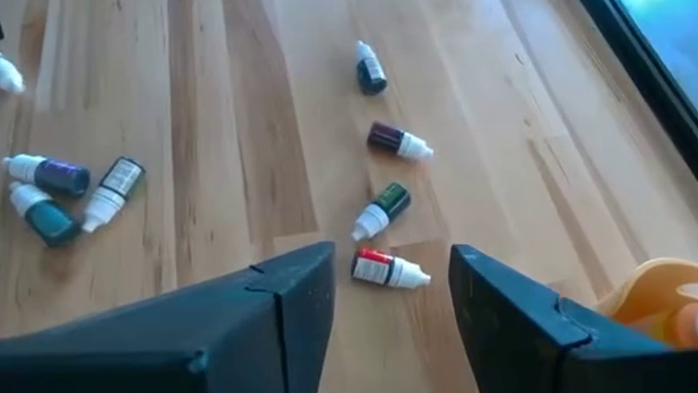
Question: Give me the depth of the red bottle at (391,267). In mm, please. Digits only.
Answer: 259

Question: Between the surface at (689,251) and the surface at (221,241), which is further from where the shot was taken?
Answer: surface at (689,251)

Question: what depth is the surface at (674,176) at
In mm, please. Digits only.
Answer: 348

Question: need distance the red bottle at (391,267) to the surface at (350,230)
In mm, please. Digits only.
Answer: 41

